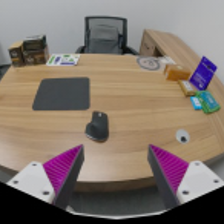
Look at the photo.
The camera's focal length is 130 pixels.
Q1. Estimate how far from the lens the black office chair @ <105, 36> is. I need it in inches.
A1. The black office chair @ <105, 36> sits about 42.3 in away.

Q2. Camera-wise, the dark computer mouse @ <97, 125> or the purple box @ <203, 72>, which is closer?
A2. The dark computer mouse is nearer the lens.

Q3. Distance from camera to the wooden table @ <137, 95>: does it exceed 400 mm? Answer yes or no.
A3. yes

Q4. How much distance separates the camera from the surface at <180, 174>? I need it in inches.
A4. The camera is 3.6 in from the surface at <180, 174>.

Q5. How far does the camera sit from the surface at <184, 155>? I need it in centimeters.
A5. That's 43.2 cm.

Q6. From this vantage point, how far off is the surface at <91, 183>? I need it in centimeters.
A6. The surface at <91, 183> sits about 36.8 cm away.

